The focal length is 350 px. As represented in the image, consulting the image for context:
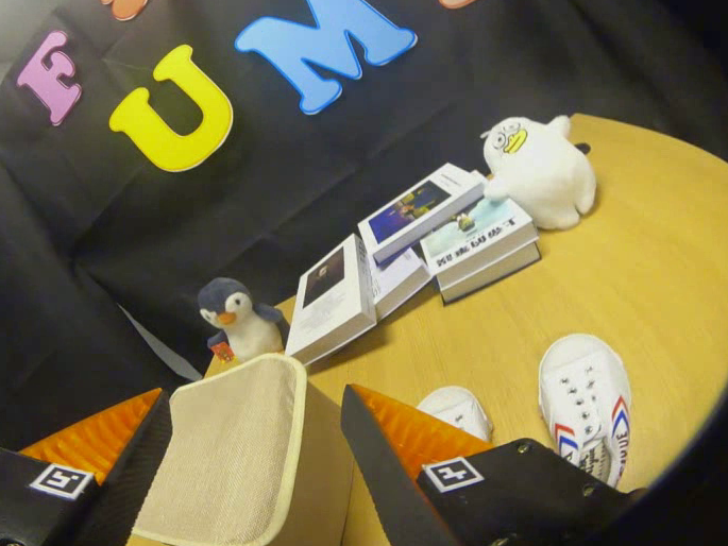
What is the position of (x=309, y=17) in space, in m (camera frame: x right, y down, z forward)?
(-0.063, -0.677, 0.601)

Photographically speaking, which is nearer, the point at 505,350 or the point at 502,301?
the point at 505,350

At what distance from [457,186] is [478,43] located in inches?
17.93

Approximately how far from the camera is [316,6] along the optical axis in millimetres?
585

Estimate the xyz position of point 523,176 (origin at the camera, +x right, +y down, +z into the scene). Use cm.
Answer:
(25.2, -15.5, 47.2)

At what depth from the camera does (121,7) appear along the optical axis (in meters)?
0.50

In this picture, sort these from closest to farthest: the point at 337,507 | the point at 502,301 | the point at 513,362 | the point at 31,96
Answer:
the point at 337,507, the point at 513,362, the point at 502,301, the point at 31,96

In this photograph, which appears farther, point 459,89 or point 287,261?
point 287,261

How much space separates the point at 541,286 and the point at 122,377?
1.15 meters

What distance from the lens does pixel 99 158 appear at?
748 millimetres

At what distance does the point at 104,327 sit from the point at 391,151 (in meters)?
1.06

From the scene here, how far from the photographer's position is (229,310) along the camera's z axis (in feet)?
1.96

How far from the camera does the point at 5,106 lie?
57.5 cm

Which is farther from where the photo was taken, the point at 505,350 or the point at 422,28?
the point at 422,28

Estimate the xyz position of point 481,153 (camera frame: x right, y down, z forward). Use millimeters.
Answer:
(317, -327, 801)

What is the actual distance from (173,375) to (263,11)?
1331mm

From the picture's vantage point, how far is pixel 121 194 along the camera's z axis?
2.675ft

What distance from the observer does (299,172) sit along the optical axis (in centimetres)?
82.5

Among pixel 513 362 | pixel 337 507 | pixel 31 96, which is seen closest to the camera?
pixel 337 507

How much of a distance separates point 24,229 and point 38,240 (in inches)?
2.67

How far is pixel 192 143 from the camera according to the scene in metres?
0.76

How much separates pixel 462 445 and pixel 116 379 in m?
1.14

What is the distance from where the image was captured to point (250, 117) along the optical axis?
0.74m
